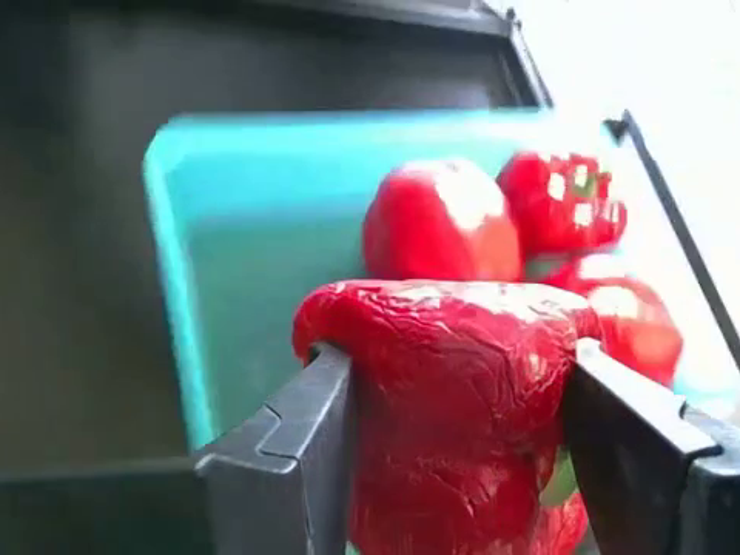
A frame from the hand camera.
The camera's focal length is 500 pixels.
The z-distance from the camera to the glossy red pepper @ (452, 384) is 8.7 cm.
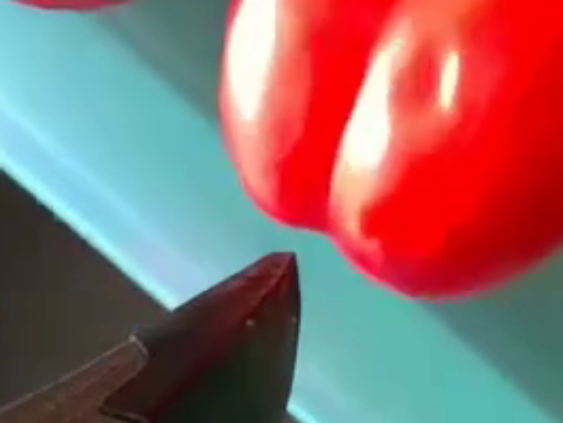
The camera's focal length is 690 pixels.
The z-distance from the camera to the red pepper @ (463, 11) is 9.0 cm.
